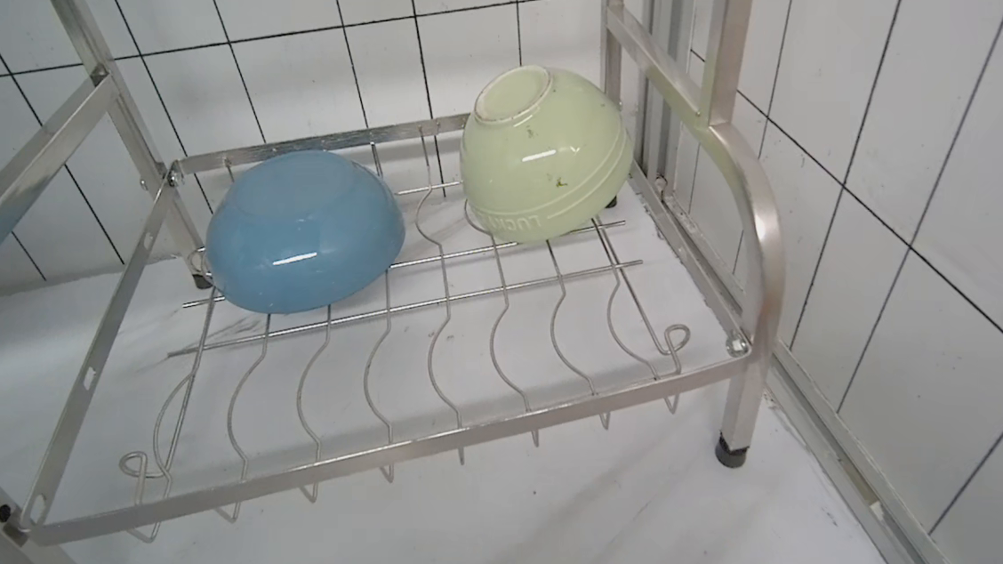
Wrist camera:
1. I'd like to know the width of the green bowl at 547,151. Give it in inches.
4.0
